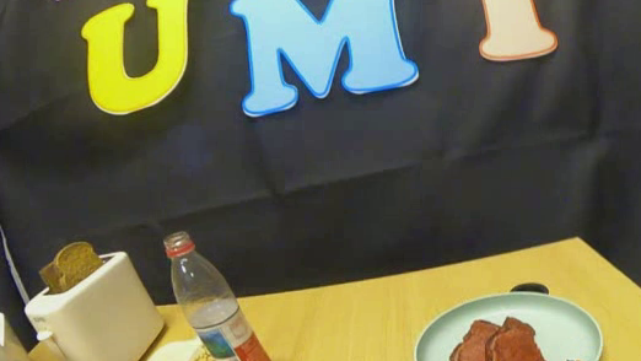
Depth reading at the spot at pixel (494, 300)? Measure in millimetres. No need to be exact. Tell me briefly.
=> About 436 mm from the camera.
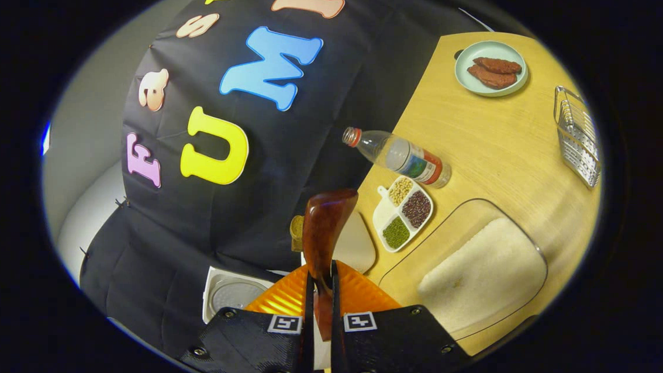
Depth reading at the bottle at pixel (401, 157)? Measure in millimetres. No need to be exact. Tell me briefly.
=> About 295 mm from the camera.
